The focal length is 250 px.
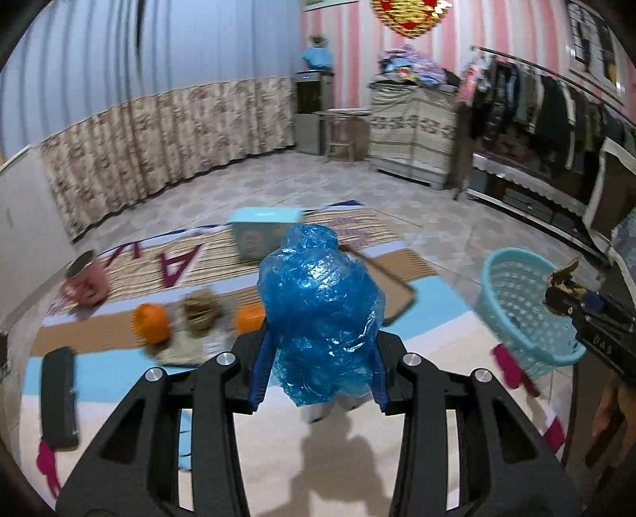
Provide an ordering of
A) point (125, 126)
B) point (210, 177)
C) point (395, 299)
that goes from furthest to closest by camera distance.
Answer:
point (210, 177)
point (125, 126)
point (395, 299)

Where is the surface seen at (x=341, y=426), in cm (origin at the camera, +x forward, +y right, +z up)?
(18.0, 2.2, -15.6)

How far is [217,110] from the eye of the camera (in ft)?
6.812

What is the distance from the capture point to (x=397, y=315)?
28.5cm

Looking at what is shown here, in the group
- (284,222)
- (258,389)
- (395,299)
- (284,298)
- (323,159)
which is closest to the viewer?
(258,389)

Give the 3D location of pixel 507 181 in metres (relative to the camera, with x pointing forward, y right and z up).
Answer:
(1.507, 1.560, 0.582)

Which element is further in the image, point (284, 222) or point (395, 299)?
point (284, 222)

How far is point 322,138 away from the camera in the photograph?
8.652 feet

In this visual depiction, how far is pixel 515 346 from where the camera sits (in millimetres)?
218

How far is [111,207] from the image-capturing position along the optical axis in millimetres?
1619

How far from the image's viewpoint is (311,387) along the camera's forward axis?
9.0cm

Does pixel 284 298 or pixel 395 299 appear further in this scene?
pixel 395 299

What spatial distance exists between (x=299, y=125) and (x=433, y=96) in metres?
1.684

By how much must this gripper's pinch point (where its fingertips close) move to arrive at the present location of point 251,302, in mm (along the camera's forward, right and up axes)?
(178, -87, -30)

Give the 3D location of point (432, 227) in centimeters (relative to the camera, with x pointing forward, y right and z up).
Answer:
(141.2, 71.7, 16.0)

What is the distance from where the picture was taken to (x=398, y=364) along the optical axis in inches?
2.87

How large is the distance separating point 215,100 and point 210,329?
100.69 inches

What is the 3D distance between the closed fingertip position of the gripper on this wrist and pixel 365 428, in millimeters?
139

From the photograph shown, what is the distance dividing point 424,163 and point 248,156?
2033mm

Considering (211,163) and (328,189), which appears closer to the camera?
(328,189)

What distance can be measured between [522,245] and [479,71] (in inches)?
52.05

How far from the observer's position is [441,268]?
43.29 inches

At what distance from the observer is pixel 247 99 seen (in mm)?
2252

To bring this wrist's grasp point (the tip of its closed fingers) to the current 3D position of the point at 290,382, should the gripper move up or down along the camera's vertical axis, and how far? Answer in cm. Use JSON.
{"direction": "down", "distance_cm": 2.1}

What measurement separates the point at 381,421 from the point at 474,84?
207.4 cm

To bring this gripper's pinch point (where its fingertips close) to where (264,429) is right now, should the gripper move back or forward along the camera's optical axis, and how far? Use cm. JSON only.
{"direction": "forward", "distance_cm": 4.6}

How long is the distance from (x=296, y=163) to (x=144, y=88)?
1770 mm
